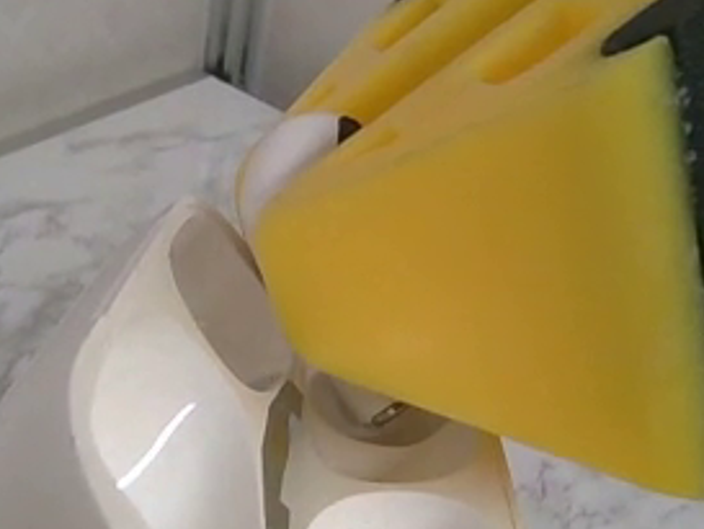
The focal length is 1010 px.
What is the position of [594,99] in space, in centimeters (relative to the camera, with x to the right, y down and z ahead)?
(1.5, -1.0, 6.3)

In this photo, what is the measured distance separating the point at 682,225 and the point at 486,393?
0.068 ft

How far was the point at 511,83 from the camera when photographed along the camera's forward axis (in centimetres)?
7.1

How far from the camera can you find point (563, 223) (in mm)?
67

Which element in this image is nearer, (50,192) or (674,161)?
(674,161)

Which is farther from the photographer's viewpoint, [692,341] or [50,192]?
[50,192]

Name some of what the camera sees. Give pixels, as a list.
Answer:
- lid (132, 499)

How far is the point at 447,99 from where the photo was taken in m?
0.078

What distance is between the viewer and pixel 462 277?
7.4 centimetres

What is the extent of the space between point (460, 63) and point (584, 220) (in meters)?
0.022

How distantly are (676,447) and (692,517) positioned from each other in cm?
50.0

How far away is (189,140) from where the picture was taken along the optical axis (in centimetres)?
75.3

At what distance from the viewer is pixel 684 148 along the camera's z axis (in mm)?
63

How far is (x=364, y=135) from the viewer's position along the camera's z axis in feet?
0.277

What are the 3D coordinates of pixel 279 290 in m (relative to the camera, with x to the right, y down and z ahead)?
(-0.006, 0.002, 0.085)

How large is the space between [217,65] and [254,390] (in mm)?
841

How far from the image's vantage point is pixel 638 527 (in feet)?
1.692
